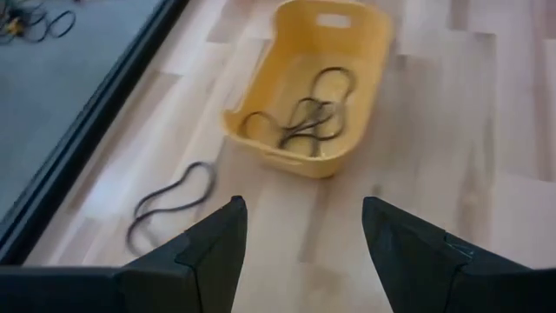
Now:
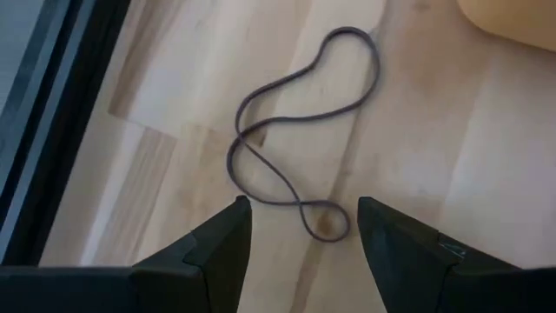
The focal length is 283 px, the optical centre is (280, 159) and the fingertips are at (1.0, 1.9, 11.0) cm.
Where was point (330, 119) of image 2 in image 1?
[185, 210]
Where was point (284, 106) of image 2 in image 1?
[163, 203]
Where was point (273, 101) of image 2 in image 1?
[157, 200]
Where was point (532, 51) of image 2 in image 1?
[289, 174]
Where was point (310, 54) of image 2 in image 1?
[180, 174]
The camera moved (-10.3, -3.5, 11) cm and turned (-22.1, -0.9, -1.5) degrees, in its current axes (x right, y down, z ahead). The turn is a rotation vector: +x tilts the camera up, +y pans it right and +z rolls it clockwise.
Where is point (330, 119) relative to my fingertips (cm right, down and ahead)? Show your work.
Match in image 1: (185, 210)
Lens distortion: small
Corrected for the turn = (185, 210) rotated by (22.1, 0.9, 1.5) degrees = (189, 97)
Parallax in x = 189 - 330 = -141 px
Pixels from centre = 189 - 280 = -91 px
Depth = (focal length * move right - pixels from centre * move ahead) / parallax = (283 * (-10.3) - (-91) * 11) / (-141) = (-2914.9 - (-1001)) / (-141) = -1913.9 / (-141) = 13.6 cm
Right of the camera = (x - centre x) * depth / focal length = (330 - 280) * 13.6 / 283 = 2.4 cm
Down from the camera = (y - centre y) * depth / focal length = (119 - 159) * 13.6 / 283 = -1.9 cm
Offset = (right, down, depth) - fingertips = (2.4, -1.9, 13.6) - (1.0, 1.9, 11.0) = (1.4, -3.8, 2.6) cm
Between the fingers? no
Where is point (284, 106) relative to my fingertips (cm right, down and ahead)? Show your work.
Match in image 1: (163, 203)
Lens distortion: small
Corrected for the turn = (163, 203) rotated by (22.1, 0.9, 1.5) degrees = (167, 89)
Parallax in x = 167 - 284 = -117 px
Pixels from centre = 167 - 280 = -113 px
Depth = (focal length * move right - pixels from centre * move ahead) / parallax = (283 * (-10.3) - (-113) * 11) / (-117) = (-2914.9 - (-1243)) / (-117) = -1671.9 / (-117) = 14.3 cm
Right of the camera = (x - centre x) * depth / focal length = (284 - 280) * 14.3 / 283 = 0.2 cm
Down from the camera = (y - centre y) * depth / focal length = (106 - 159) * 14.3 / 283 = -2.7 cm
Offset = (right, down, depth) - fingertips = (0.2, -2.7, 14.3) - (1.0, 1.9, 11.0) = (-0.8, -4.6, 3.3) cm
Between the fingers? no
